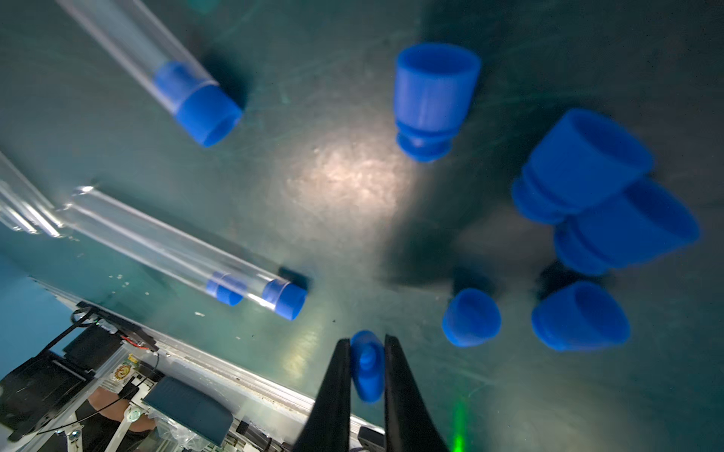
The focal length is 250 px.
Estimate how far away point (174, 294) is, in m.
0.243
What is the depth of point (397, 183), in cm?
8.0
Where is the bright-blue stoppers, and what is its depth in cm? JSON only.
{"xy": [434, 98], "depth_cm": 4.8}
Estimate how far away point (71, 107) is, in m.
0.117
